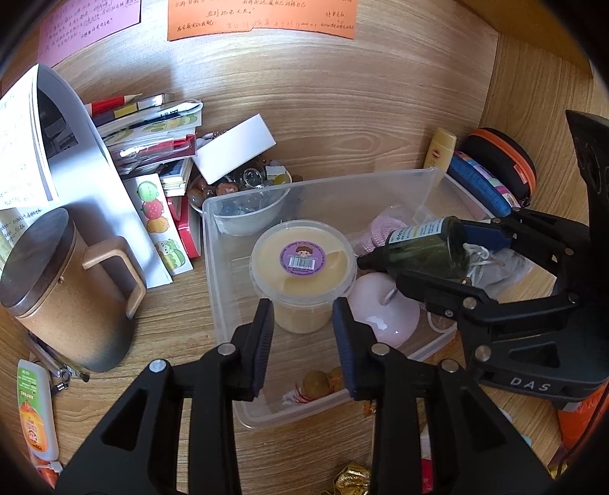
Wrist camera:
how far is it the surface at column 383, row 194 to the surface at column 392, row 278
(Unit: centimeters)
10.6 cm
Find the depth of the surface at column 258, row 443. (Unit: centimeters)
11.4 cm
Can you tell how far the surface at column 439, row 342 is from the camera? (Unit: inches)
3.9 in
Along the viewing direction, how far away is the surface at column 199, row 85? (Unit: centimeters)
18.5 cm
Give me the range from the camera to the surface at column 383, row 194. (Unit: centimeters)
23.1 cm
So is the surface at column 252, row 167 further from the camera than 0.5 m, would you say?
nope
